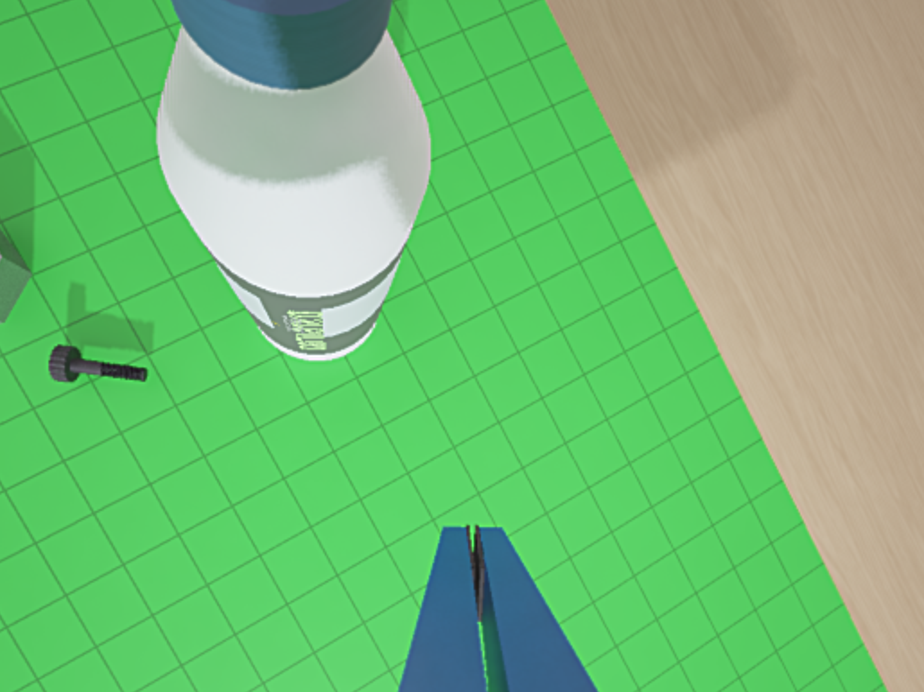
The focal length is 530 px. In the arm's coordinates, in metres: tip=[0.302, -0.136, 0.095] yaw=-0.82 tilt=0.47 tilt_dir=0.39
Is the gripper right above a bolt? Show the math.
Bolt: pixel (76, 364)
Spot straight below the gripper: (403, 497)
Gap right in the picture ≈ -0.128 m
Gap up in the picture ≈ 0.053 m
Picture right, in the arm's axes = (cos(yaw), sin(yaw)) = (cos(-0.82), sin(-0.82)) = (0.682, -0.731)
Picture up, in the arm's axes = (-sin(yaw), cos(yaw)) = (0.731, 0.682)
Move = gap right × picture right + gap up × picture up = -0.128 × (0.682, -0.731) + 0.053 × (0.731, 0.682) = (-0.049, 0.130) m
New position = tip + move = (0.302, -0.136) + (-0.049, 0.130) = (0.253, -0.006) m
Length of the move = √((-0.049)² + 0.130²) = 0.139 m
Lined up (within 0.02 m)? 0.139 ≥ 0.02, so no
